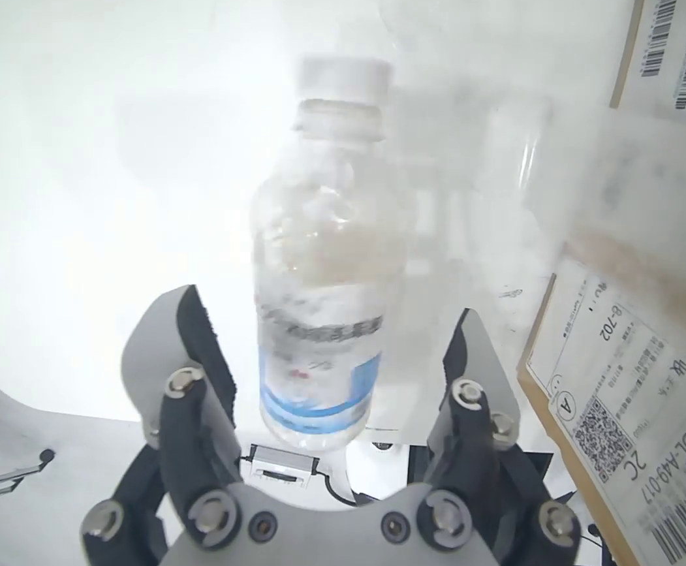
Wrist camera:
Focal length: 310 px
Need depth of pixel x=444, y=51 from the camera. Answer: roughly 13.9 centimeters
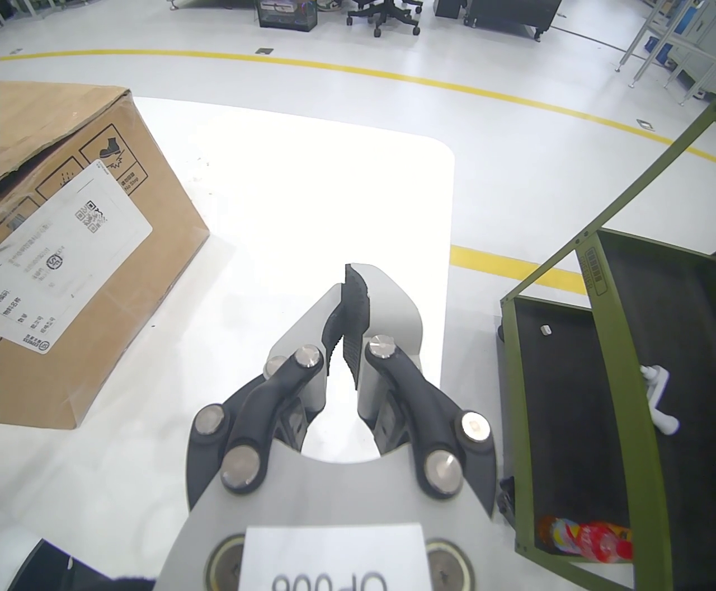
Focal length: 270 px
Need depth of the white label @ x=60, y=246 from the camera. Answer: roughly 17.4 centimeters
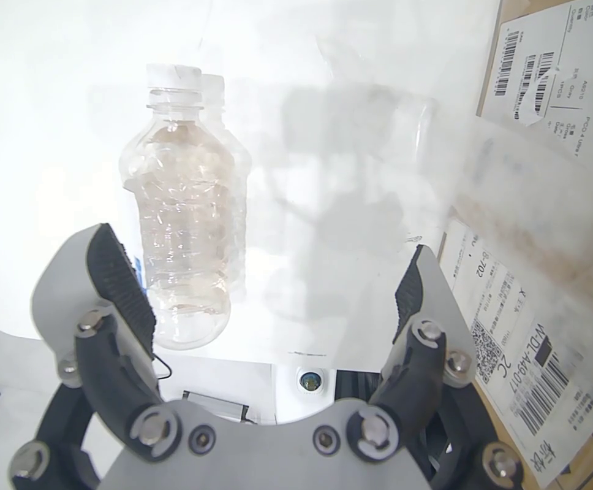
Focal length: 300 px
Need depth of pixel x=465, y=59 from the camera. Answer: roughly 17.9 centimeters
